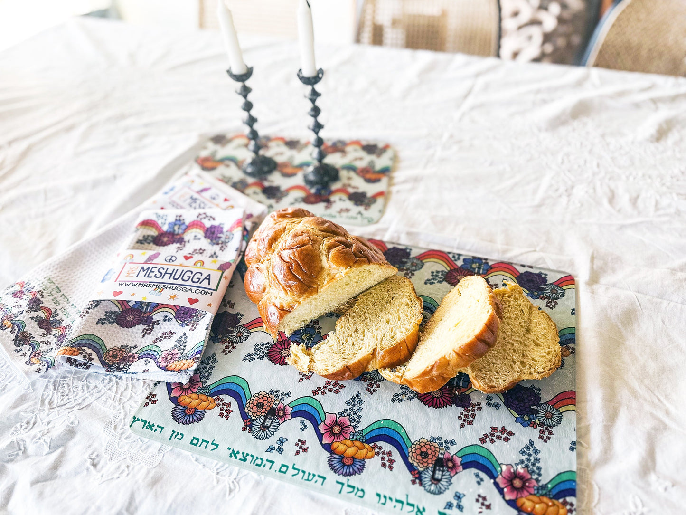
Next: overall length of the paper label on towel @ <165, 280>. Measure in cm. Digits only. 12.3
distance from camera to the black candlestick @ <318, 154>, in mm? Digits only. 682
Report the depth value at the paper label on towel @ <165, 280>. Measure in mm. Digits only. 551
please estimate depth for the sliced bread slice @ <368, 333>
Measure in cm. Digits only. 51.0
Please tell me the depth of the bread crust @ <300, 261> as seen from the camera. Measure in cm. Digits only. 49.8
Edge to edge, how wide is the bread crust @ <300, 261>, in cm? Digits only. 11.7
